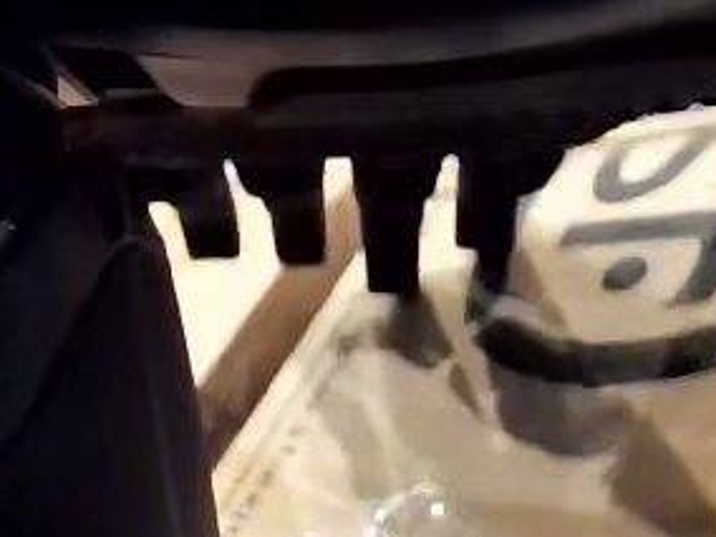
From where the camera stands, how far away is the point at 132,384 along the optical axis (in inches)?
2.32

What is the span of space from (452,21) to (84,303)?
0.034 meters

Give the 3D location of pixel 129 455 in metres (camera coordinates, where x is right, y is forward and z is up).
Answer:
(-0.018, 0.058, -0.015)

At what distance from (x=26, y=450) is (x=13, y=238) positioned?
1.4 centimetres

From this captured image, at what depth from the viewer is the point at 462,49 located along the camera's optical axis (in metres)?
0.059

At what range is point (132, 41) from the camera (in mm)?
53

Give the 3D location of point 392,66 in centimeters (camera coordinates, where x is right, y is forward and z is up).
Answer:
(0.3, 6.2, 1.6)

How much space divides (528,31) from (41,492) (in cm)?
4.8

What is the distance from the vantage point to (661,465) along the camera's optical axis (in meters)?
0.114

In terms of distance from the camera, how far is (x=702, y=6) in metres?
0.060

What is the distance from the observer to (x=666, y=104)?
7.2 cm

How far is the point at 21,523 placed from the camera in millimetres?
48

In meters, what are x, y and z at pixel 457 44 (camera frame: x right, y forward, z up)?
(0.007, 0.059, 0.017)

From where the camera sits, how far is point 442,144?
73 mm

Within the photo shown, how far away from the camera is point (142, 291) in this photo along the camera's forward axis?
0.062 m
